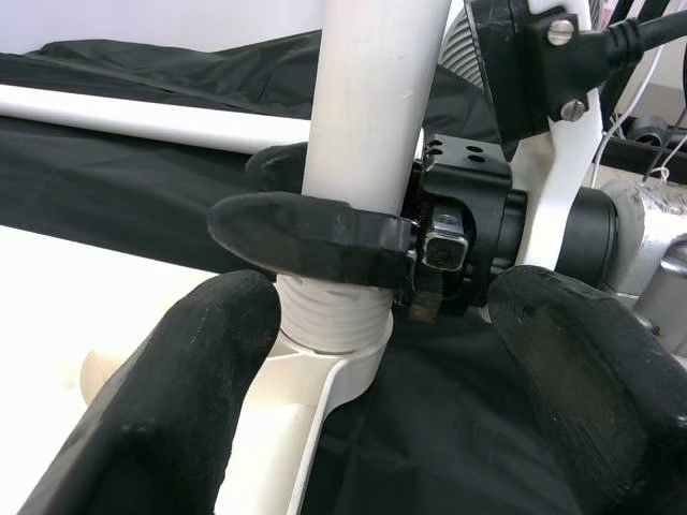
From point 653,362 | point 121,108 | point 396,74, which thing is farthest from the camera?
point 121,108

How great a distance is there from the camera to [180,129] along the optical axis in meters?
0.348

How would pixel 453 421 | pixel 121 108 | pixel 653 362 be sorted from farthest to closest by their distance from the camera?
pixel 121 108
pixel 453 421
pixel 653 362

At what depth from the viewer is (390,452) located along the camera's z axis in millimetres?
196

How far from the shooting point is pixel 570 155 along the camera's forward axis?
12.8 cm

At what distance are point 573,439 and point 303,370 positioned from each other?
131 mm

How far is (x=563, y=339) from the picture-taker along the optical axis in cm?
7.2

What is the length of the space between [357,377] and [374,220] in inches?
3.52

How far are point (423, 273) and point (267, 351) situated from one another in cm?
6.8

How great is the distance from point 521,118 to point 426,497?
15.2 cm

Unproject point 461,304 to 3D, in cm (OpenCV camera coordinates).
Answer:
(4.0, 1.6, 15.5)

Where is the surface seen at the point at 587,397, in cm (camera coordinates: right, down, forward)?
(3.6, 2.1, 6.6)

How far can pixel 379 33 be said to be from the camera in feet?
0.418

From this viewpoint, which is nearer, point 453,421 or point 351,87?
point 351,87

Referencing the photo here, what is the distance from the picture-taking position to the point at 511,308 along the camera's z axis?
91mm

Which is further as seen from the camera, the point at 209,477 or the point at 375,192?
the point at 375,192

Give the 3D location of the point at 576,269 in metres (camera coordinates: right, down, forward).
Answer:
(0.078, 0.003, 0.148)

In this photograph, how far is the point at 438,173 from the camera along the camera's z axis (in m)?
0.144

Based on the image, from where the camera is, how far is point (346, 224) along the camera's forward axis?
0.135 meters

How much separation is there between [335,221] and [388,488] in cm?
12.1

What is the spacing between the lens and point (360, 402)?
0.214 meters

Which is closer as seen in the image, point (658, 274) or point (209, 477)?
point (209, 477)
